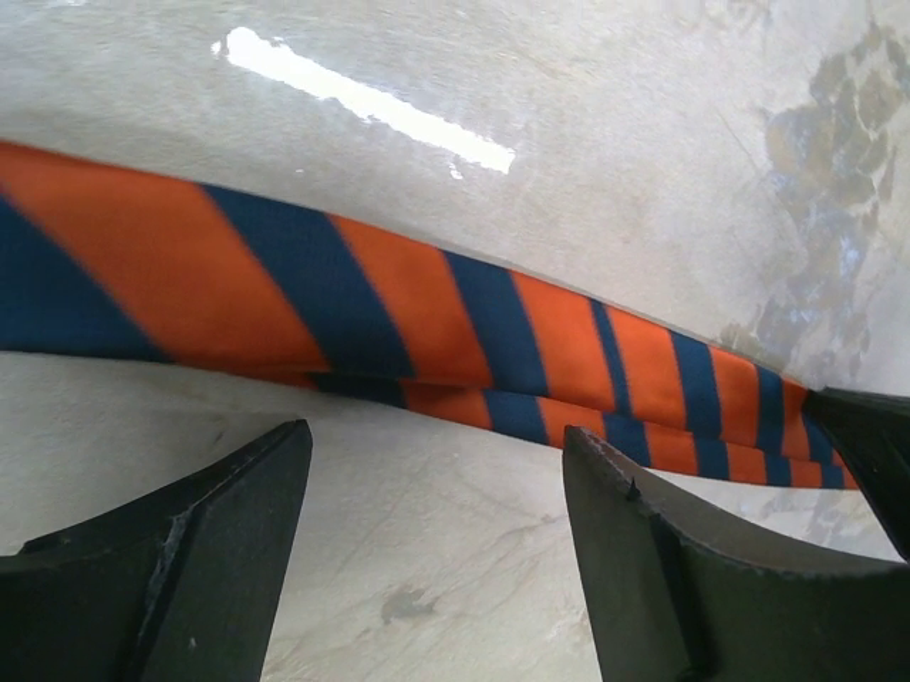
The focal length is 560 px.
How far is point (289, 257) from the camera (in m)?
0.129
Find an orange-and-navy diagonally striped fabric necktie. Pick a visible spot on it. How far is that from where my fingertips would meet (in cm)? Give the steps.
Where the fingertips would meet: at (433, 437), depth ≈ 14.8 cm
Orange-and-navy diagonally striped fabric necktie: at (128, 263), depth ≈ 11.5 cm
Ahead = object depth − fingertip depth = 11.5 − 14.8 = -3.3 cm
Right of the fingertips ≈ -6.2 cm
Down from the fingertips ≈ -4.2 cm
Straight-line distance = √(ahead² + right² + down²) = √((-3.3)² + (-6.2)² + (-4.2)²) = 8.2 cm
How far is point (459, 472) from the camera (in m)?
0.183
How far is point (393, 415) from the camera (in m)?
0.163
